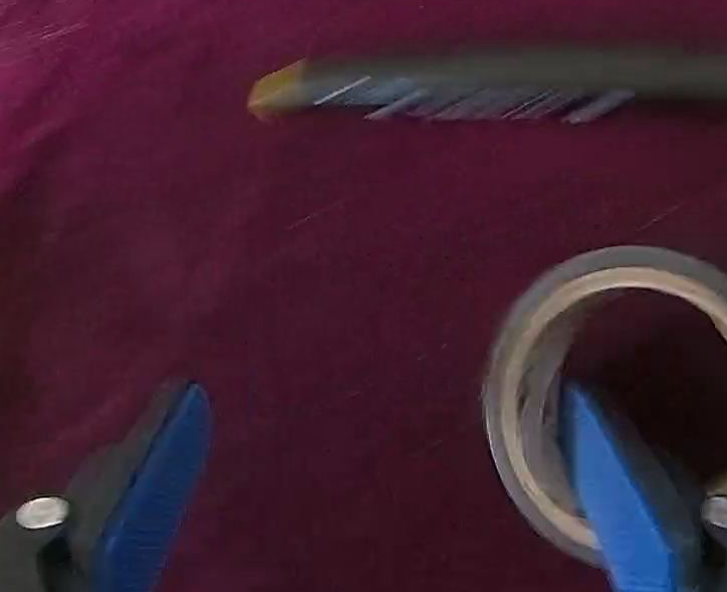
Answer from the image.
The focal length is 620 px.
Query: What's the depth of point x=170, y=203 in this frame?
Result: Roughly 20.1 cm
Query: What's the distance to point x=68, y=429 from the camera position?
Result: Roughly 19.3 cm
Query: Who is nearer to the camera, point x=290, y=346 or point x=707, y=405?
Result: Point x=707, y=405
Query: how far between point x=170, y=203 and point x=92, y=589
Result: Roughly 15.3 cm
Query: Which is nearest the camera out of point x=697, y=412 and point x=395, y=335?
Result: Point x=697, y=412
